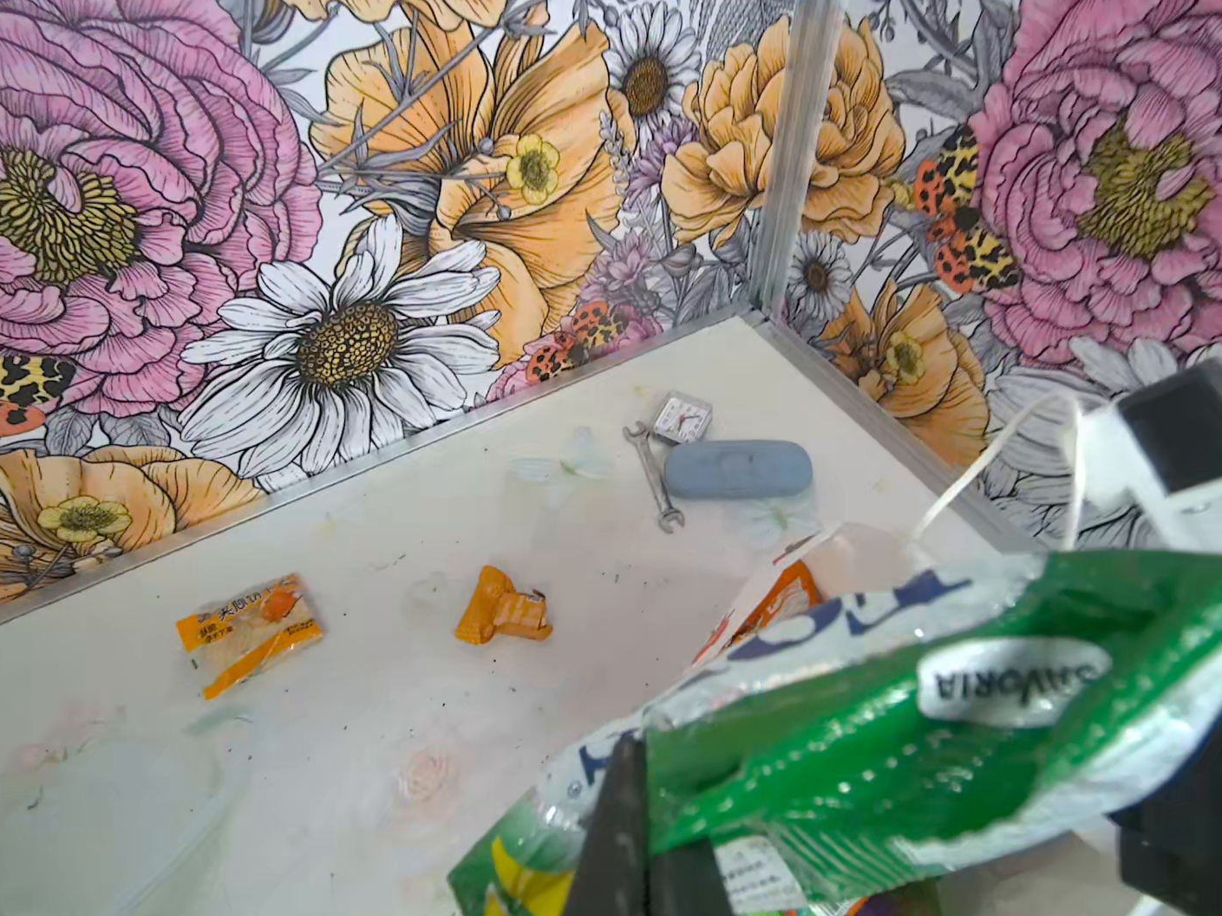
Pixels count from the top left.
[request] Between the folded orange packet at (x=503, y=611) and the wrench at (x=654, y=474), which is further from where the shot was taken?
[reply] The wrench.
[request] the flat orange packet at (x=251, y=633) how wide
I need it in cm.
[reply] 6.2 cm.
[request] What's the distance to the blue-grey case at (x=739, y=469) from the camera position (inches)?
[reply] 24.6 in.
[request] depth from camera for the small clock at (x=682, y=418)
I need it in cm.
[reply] 68.7 cm.
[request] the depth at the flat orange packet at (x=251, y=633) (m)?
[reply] 0.514 m.
